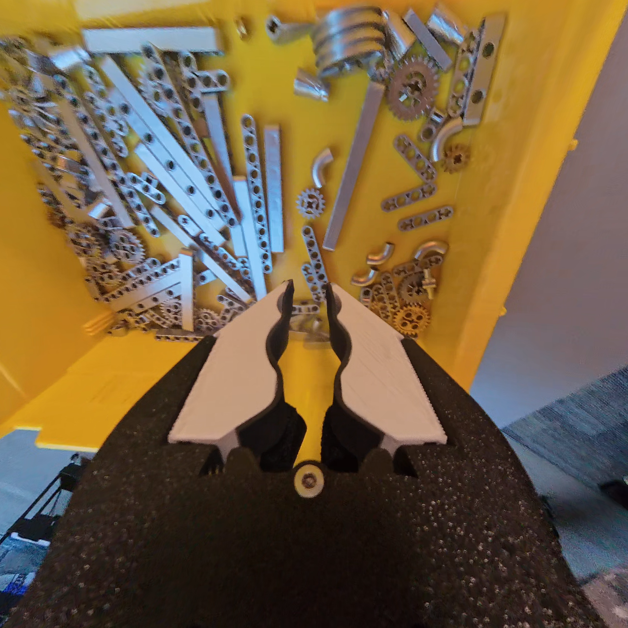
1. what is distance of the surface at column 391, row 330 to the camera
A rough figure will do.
10cm.
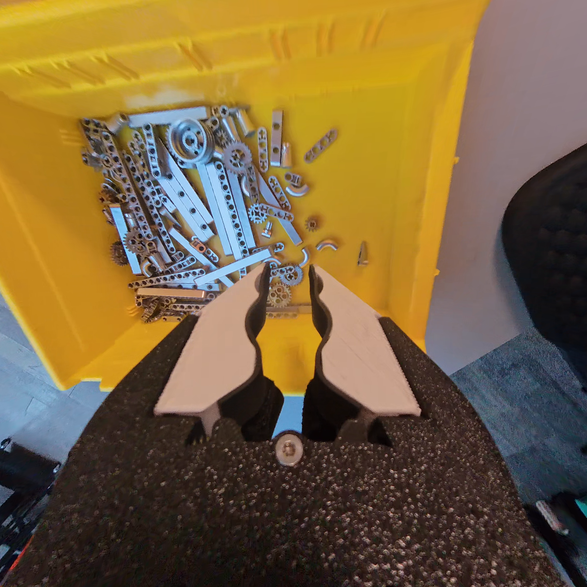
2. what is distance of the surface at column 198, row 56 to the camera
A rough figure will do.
13cm.
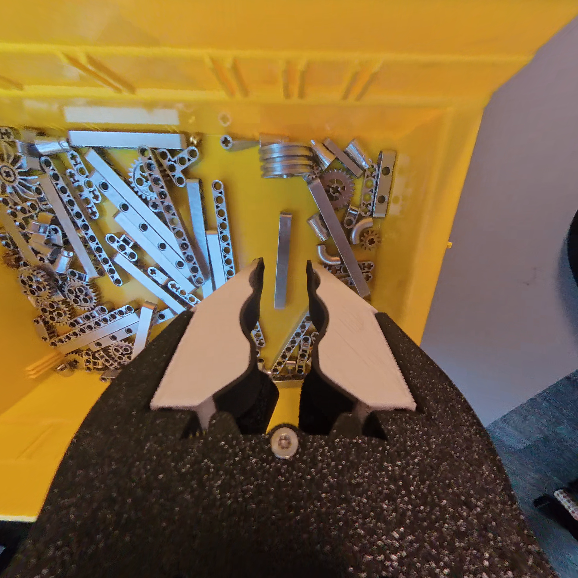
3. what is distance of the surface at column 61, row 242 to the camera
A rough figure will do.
17cm.
